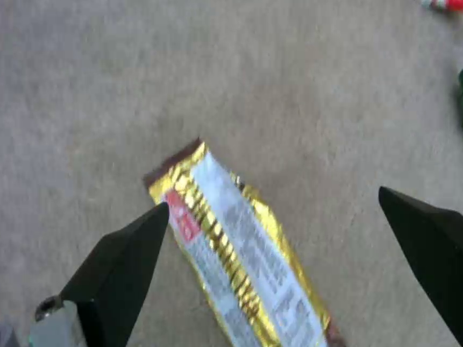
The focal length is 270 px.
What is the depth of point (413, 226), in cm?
10.3
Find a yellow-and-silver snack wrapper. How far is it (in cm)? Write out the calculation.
Position in the image: (248, 256)
Opposite edges: (202, 287), (287, 240)
Size in the image = sqrt((287 - 202)**2 + (287 - 240)**2) = 97 px
Physical size ~ 7.5 cm
Distance from the camera = focal length * physical size / size in the image = 270 * 7.5 / 97 = 20.9 cm
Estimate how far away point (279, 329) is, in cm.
20.4
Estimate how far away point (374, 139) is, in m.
0.279
